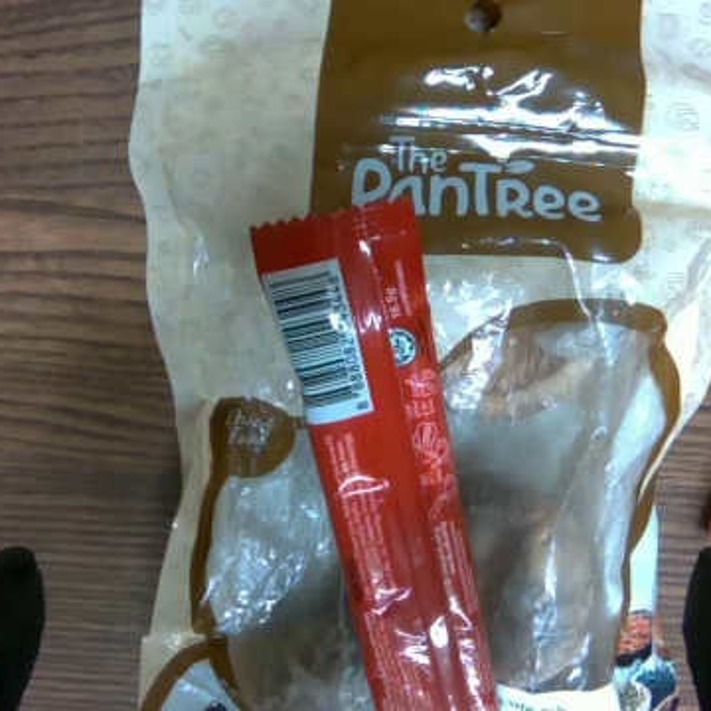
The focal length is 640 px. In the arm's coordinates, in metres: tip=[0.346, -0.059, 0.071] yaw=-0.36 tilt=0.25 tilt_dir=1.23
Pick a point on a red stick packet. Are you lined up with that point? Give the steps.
Red stick packet: pixel (382, 474)
Going straight down, the gripper lands at: (350, 473)
Offset right in the image ≈ 0.006 m
Offset up in the image ≈ 0.000 m
Image right, in the arm's axes = (cos(yaw), sin(yaw)) = (cos(-0.36), sin(-0.36)) = (0.936, -0.352)
Image up, in the arm's axes = (-sin(yaw), cos(yaw)) = (0.352, 0.936)
Move = offset right · image right + offset up · image up = 0.006 · (0.936, -0.352) + 0.000 · (0.352, 0.936) = (0.006, -0.002) m
Target = tip + move = (0.346, -0.059) + (0.006, -0.002) = (0.352, -0.061) m
Length of the move = √(0.006² + (-0.002)²) = 0.006 m
Lined up (within 0.02 m)? 0.006 < 0.02, so yes
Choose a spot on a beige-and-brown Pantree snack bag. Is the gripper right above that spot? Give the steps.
Beige-and-brown Pantree snack bag: pixel (512, 218)
Going straight down, the gripper lands at: (350, 473)
Offset right in the image ≈ 0.033 m
Offset up in the image ≈ 0.053 m
Image right, in the arm's axes = (cos(yaw), sin(yaw)) = (cos(-0.36), sin(-0.36)) = (0.936, -0.352)
Image up, in the arm's axes = (-sin(yaw), cos(yaw)) = (0.352, 0.936)
Move = offset right · image right + offset up · image up = 0.033 · (0.936, -0.352) + 0.053 · (0.352, 0.936) = (0.050, 0.038) m
Target = tip + move = (0.346, -0.059) + (0.050, 0.038) = (0.396, -0.021) m
Length of the move = √(0.050² + 0.038²) = 0.063 m
Lined up (within 0.02 m)? 0.063 ≥ 0.02, so no
